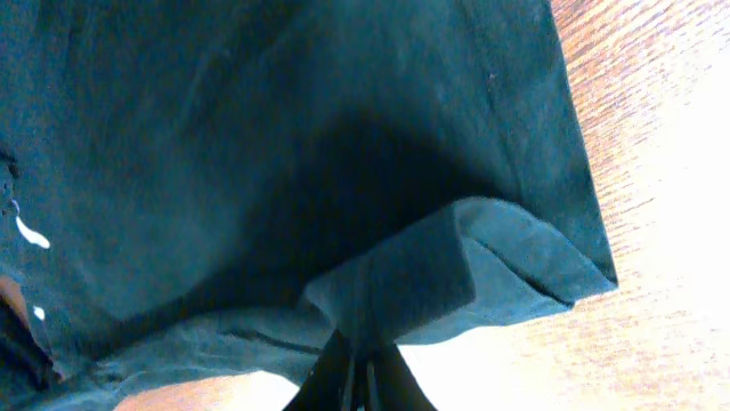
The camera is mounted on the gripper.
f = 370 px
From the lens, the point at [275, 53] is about 6.1 inches away.
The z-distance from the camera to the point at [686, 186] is 4.4 inches.
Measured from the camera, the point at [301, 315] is 8.1 inches away.
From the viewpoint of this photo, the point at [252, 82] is 6.5 inches away.
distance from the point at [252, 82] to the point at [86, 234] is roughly 9.1 inches
